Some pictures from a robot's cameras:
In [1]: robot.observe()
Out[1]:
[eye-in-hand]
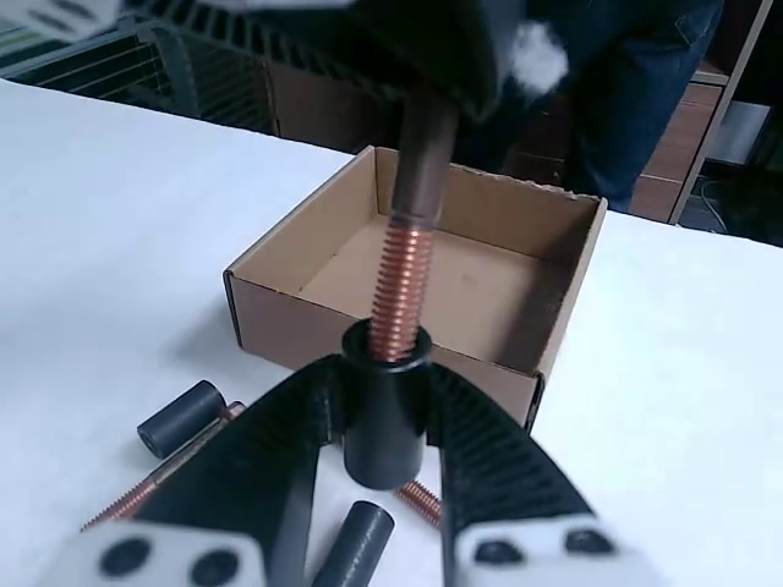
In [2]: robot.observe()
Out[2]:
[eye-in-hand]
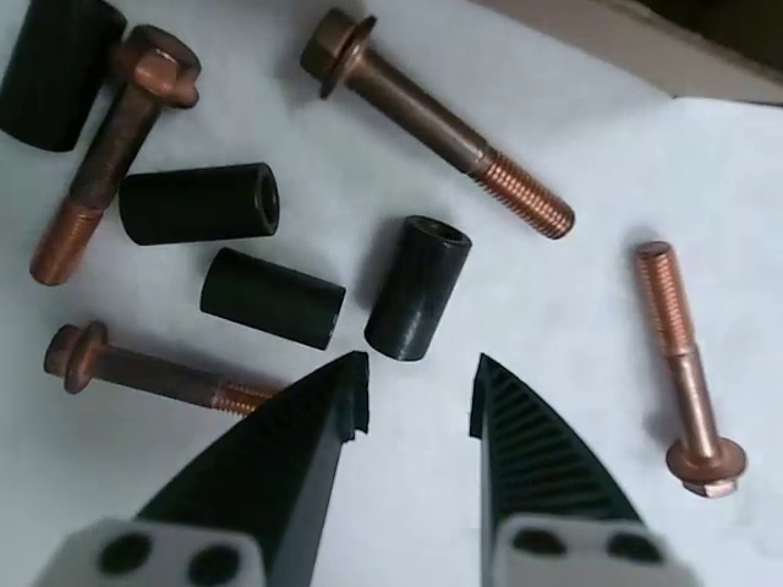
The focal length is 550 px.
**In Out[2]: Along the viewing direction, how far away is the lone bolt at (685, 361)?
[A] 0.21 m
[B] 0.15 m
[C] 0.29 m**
[B] 0.15 m

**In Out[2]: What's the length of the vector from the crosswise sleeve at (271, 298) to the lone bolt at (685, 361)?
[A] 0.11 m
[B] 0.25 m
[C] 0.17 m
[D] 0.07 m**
[A] 0.11 m

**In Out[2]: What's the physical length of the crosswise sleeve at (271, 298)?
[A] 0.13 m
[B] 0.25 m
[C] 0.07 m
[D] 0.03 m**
[D] 0.03 m

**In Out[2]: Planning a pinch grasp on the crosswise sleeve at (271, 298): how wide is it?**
0.02 m

